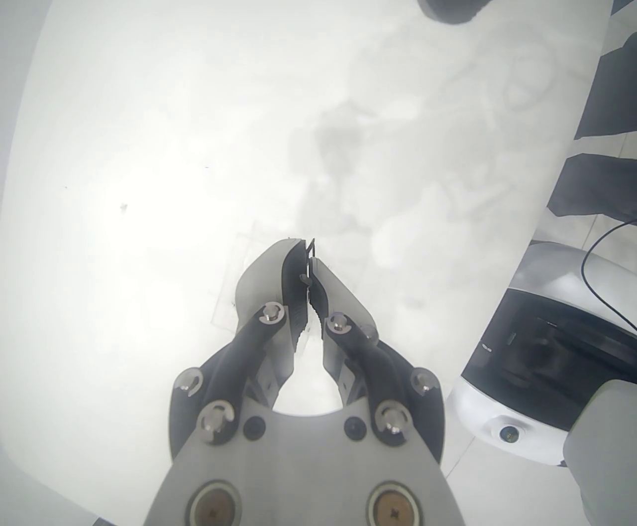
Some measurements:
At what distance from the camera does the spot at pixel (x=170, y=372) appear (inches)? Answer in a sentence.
The spot at pixel (x=170, y=372) appears at a camera distance of 11.2 in.
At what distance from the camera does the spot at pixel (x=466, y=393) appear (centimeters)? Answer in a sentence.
Seen from the camera, the spot at pixel (x=466, y=393) lies at a depth of 63.6 cm.
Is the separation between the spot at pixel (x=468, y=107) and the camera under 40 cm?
yes
